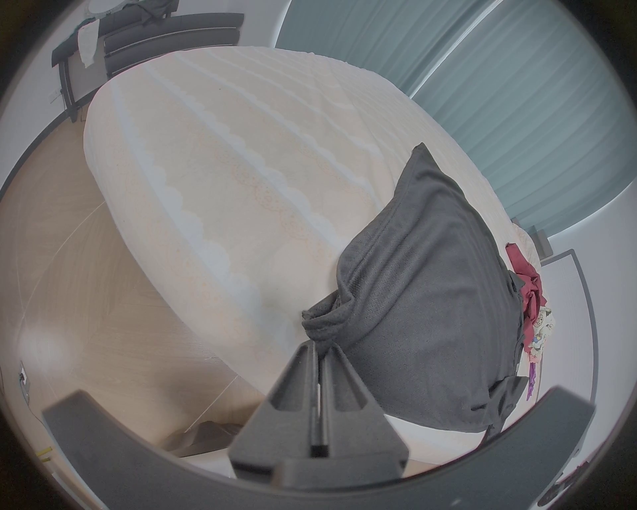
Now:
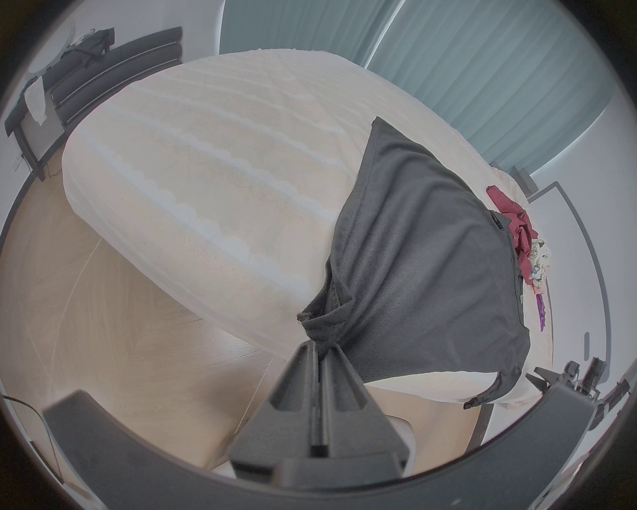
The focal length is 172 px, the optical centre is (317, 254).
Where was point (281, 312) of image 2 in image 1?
[251, 352]
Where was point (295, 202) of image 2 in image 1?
[304, 218]
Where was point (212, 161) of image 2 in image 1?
[222, 147]
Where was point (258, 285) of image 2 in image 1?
[230, 313]
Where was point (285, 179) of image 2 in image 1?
[299, 187]
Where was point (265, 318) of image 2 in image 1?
[231, 353]
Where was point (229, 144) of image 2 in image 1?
[247, 133]
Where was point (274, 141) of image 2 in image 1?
[299, 143]
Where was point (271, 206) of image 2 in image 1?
[273, 216]
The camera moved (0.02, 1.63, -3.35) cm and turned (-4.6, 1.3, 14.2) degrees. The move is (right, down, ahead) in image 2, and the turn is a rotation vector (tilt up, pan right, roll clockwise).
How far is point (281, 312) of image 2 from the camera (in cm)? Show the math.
In image 1: (251, 352)
Lens distortion: too large to triangulate
Depth by eye ≈ 13.5 cm
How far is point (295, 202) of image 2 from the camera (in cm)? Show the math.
In image 1: (304, 218)
Lens distortion: small
Without the rotation = (304, 218) rotated by (4.6, -1.3, -14.2) degrees = (289, 208)
Parallax in x = 289 - 295 = -6 px, too small to triangulate
Depth by eye ≈ 16.6 cm
